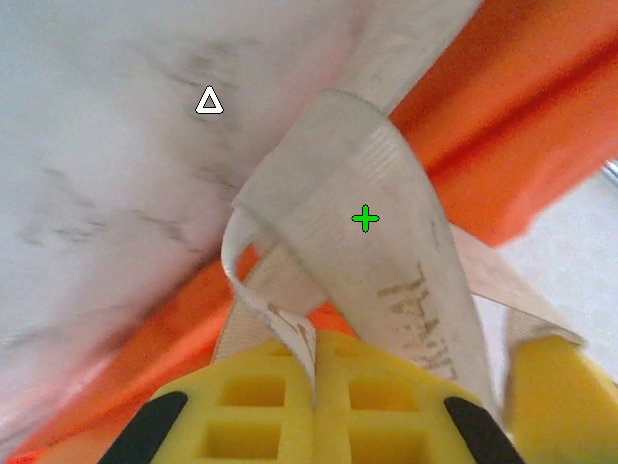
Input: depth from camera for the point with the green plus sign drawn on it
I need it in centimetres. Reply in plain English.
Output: Approximately 7.1 centimetres.
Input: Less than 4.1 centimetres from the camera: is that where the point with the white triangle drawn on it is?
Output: Nope.
